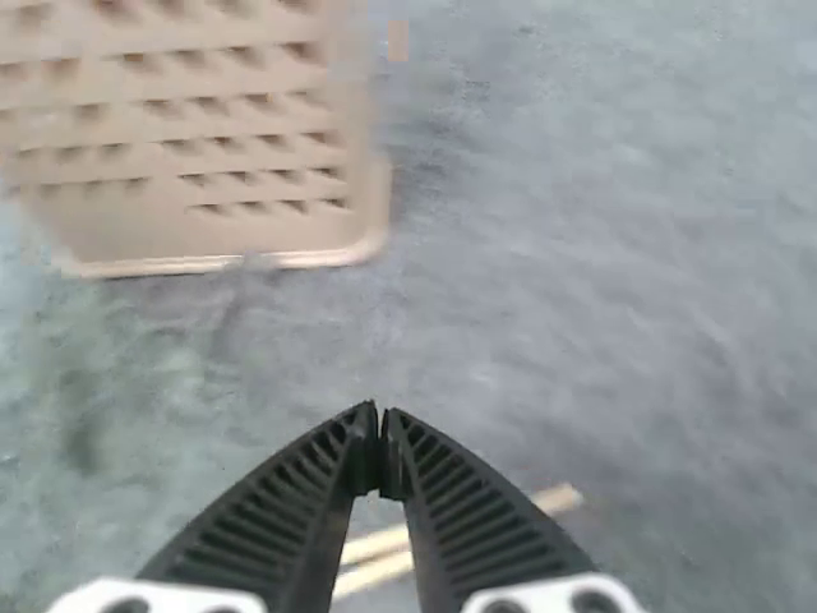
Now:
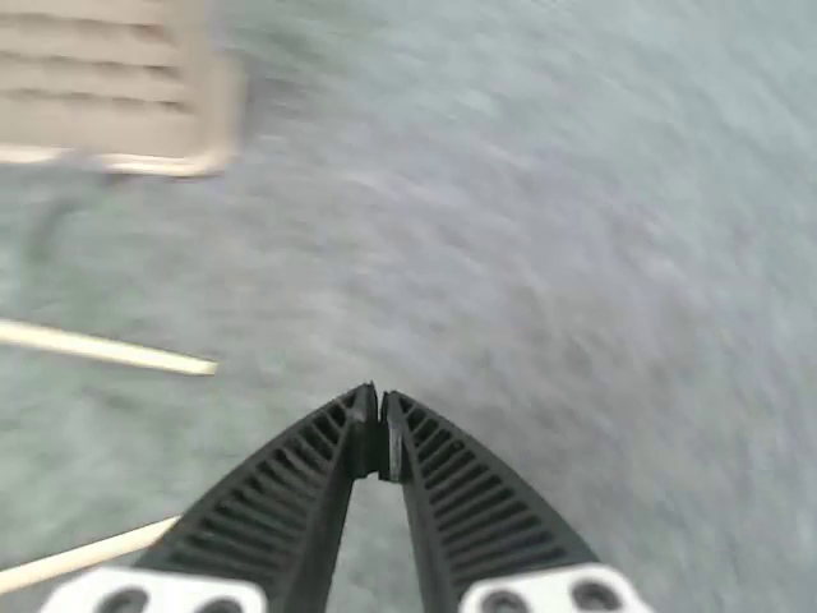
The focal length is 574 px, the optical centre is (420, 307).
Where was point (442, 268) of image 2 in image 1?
[609, 334]
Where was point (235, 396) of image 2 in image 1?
hidden
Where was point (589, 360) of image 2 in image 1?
[811, 434]
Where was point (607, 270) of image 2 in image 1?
out of view
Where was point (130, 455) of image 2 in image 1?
hidden
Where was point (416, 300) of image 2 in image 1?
[583, 371]
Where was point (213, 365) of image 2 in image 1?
hidden
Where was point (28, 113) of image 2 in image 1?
[208, 220]
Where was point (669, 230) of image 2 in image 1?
out of view
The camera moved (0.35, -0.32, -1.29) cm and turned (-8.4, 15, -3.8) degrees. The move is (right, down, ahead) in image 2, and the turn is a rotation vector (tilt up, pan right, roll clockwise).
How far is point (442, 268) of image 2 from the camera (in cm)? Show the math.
Same point in image 1: (609, 334)
Lens distortion: small
Without the rotation = (609, 334) rotated by (8.4, -15, 3.8) degrees = (453, 257)
Parallax in x = 453 − 442 = 11 px
Pixels from centre = 453 − 420 = 33 px
Depth = (focal length × move right − pixels from centre × move ahead) / parallax = (574 × 0.35 − 33 × (-1.29)) / 11 = (200.9 − (-42.57)) / 11 = 243.47 / 11 = 22.1 cm
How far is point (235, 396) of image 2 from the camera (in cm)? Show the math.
Same point in image 1: hidden, so can't triangulate
Estimated depth ≈ 19.5 cm
